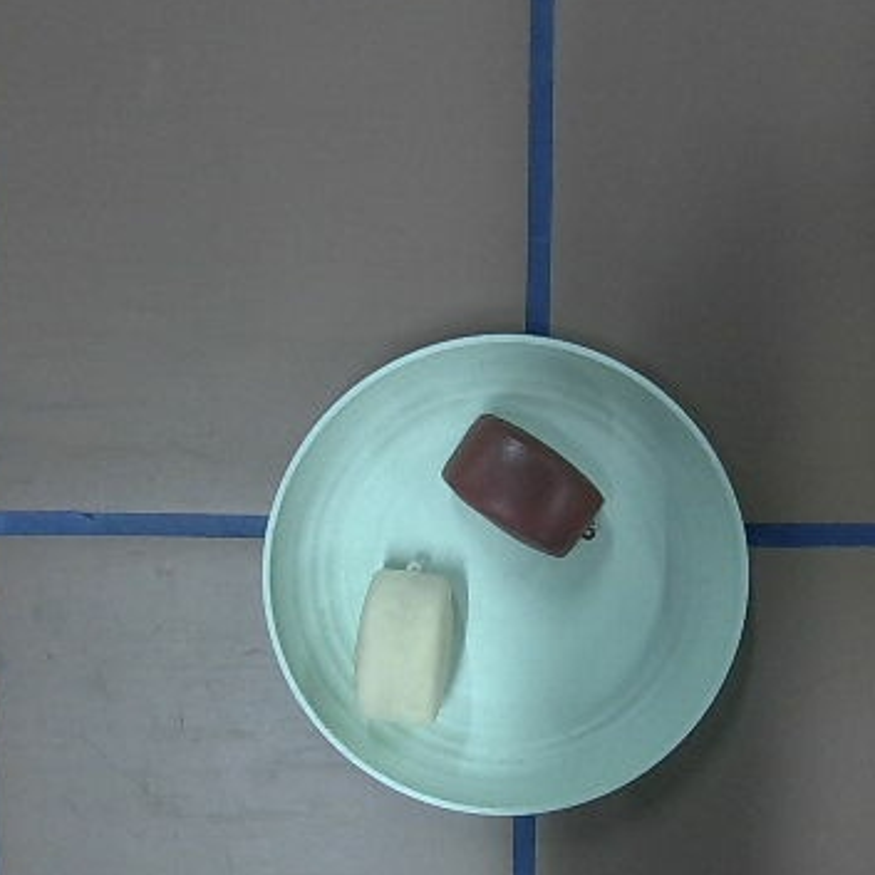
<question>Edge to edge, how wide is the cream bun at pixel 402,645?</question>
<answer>3.9 centimeters</answer>
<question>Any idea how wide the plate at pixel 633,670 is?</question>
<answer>19.9 centimeters</answer>
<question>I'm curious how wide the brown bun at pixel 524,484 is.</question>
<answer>3.6 centimeters</answer>
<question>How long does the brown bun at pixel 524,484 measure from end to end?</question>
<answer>6.4 centimeters</answer>
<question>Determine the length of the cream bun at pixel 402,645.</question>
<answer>6.5 centimeters</answer>
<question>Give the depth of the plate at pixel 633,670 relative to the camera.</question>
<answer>49.8 centimeters</answer>
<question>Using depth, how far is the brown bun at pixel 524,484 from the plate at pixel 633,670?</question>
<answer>10.3 centimeters</answer>
